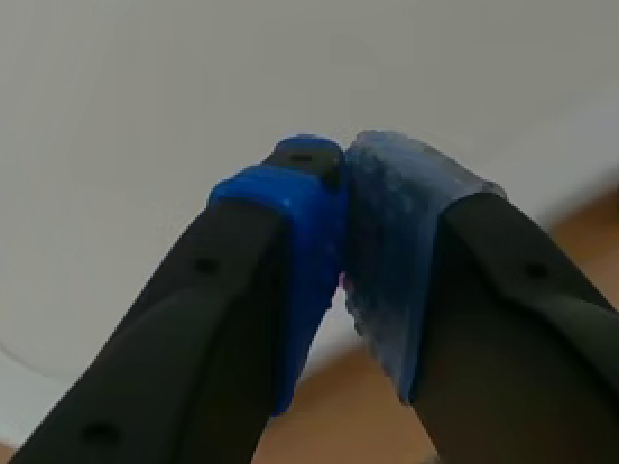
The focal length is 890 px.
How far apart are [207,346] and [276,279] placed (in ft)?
0.077

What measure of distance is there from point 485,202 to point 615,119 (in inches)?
6.14

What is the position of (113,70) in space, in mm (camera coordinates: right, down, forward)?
(-61, -50, 267)

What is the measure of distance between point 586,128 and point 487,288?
167 mm

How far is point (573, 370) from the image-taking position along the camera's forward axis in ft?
0.263

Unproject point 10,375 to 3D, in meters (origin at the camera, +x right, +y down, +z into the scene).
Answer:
(-0.084, 0.040, 0.248)

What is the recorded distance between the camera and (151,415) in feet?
0.238

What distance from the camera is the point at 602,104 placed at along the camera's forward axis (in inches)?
9.75

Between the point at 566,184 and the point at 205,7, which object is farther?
the point at 205,7

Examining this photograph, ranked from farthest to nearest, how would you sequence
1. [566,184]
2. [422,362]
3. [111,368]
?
[566,184], [422,362], [111,368]

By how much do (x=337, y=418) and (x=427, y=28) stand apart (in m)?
0.255

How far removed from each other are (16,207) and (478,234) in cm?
19.2

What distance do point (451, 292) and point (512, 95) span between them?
0.161m

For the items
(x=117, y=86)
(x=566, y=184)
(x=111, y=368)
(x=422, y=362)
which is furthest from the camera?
(x=117, y=86)

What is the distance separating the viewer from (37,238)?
0.257m

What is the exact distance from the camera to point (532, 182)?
0.804 feet

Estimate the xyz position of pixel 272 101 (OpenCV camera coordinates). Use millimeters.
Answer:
(-11, -39, 259)

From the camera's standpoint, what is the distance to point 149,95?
26.4 cm

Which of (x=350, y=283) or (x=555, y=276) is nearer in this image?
(x=555, y=276)

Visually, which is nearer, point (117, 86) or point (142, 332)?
point (142, 332)

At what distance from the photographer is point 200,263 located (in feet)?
0.315

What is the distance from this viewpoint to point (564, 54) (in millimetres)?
252

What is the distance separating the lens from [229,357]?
86 mm
